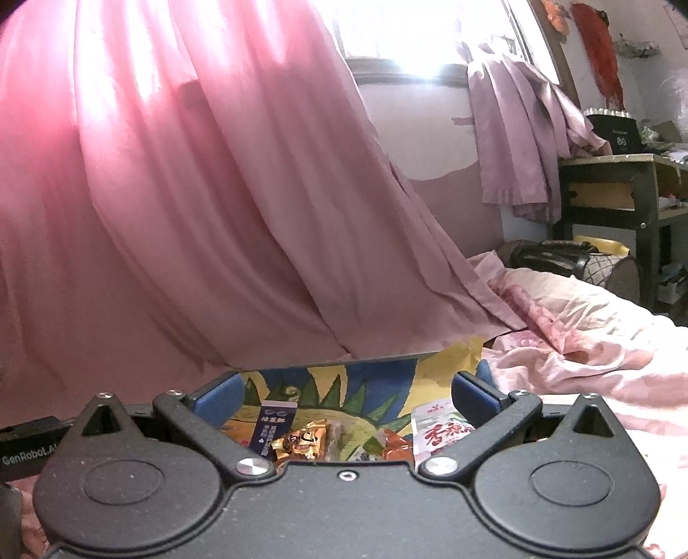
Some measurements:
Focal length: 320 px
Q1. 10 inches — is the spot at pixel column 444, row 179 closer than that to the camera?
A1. No

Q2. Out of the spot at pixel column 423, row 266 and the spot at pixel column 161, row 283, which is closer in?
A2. The spot at pixel column 161, row 283

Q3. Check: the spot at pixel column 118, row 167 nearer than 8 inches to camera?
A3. No

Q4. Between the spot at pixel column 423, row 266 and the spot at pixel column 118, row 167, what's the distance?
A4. Approximately 23.1 inches

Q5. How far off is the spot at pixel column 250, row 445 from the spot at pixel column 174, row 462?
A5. Approximately 11.4 inches

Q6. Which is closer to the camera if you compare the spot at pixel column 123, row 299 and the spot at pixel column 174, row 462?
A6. The spot at pixel column 174, row 462

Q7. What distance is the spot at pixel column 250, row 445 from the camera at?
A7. Approximately 11.9 inches

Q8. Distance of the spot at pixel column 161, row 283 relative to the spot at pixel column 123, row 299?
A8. Approximately 5.0 inches

